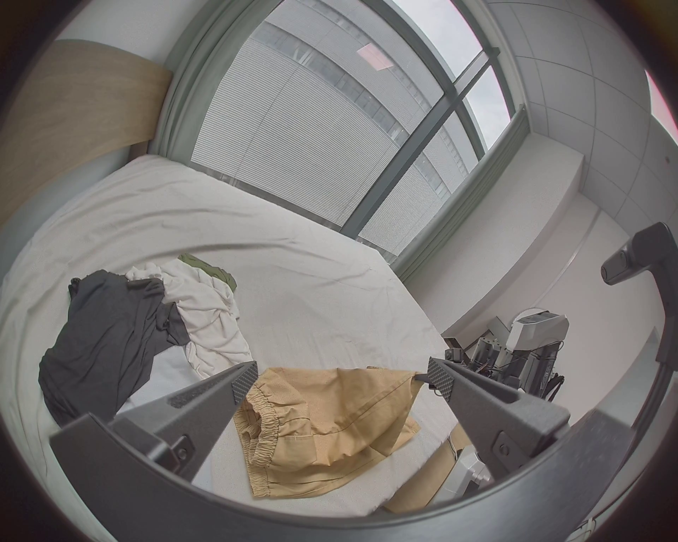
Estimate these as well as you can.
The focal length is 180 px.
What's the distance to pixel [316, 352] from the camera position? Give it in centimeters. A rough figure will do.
48 cm
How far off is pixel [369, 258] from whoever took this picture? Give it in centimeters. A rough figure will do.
146 cm
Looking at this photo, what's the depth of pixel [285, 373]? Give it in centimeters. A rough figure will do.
35 cm
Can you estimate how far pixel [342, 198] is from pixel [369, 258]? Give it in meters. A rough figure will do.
0.55 m
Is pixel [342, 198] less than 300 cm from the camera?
Yes
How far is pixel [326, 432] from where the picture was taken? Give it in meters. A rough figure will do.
0.29 m
